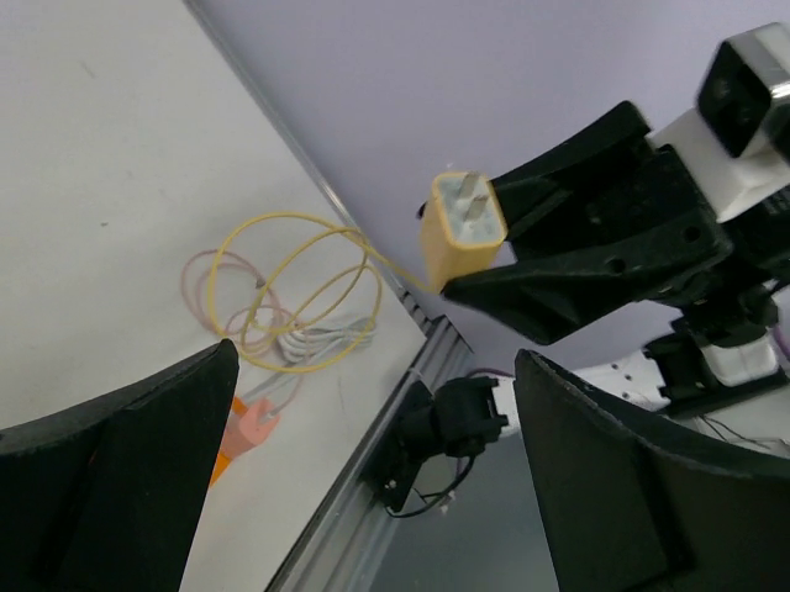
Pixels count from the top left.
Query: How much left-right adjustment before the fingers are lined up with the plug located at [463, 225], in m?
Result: 0.035 metres right, approximately.
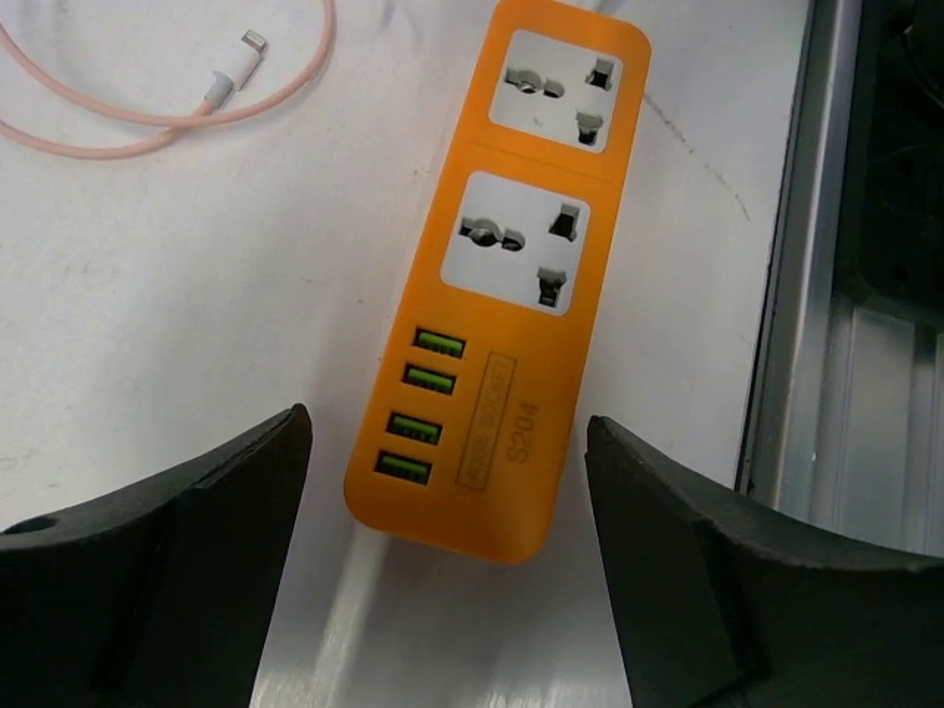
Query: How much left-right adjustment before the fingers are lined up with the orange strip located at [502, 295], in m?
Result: 0.014 metres right, approximately.
